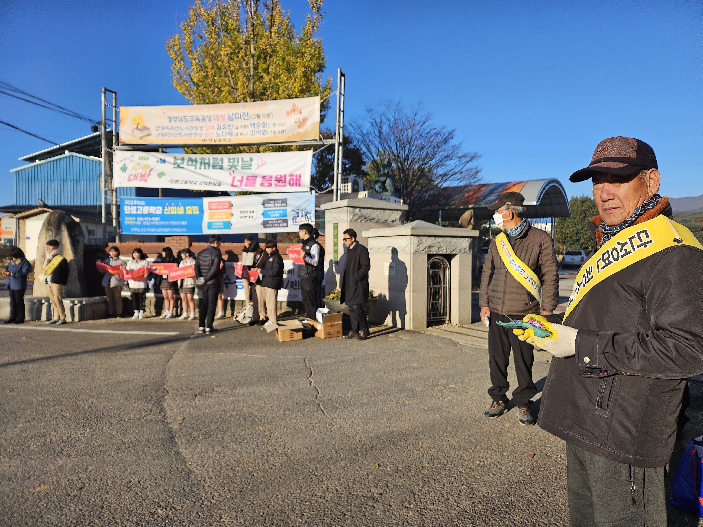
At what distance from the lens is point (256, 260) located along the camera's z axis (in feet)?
32.8

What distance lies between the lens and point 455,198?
25.6 m

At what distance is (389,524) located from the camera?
2750mm

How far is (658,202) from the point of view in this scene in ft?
5.75

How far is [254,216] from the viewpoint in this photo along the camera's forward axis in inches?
490

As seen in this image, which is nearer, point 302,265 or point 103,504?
point 103,504

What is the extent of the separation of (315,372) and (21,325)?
26.5ft

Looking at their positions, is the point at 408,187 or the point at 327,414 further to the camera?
the point at 408,187

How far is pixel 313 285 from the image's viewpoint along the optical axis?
935cm

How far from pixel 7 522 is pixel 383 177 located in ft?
51.8

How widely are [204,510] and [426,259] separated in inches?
278

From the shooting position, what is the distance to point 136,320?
11.0 metres

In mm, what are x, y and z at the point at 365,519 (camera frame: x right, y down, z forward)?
(87, 1594, 2801)

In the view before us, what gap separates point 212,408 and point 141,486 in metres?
1.56

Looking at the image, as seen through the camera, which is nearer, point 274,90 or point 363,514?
point 363,514

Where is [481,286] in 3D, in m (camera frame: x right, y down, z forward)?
(1.37, 0.24, 4.74)

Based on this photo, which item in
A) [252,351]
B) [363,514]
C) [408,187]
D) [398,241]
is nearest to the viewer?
[363,514]

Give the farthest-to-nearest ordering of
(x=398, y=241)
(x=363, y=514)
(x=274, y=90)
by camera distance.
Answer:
(x=274, y=90)
(x=398, y=241)
(x=363, y=514)

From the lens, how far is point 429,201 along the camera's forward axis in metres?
24.4

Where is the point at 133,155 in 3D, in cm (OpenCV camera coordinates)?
(-664, -329, 1367)

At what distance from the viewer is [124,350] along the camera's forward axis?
7.56m

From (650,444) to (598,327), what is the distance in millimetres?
456

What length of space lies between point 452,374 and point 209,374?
326cm
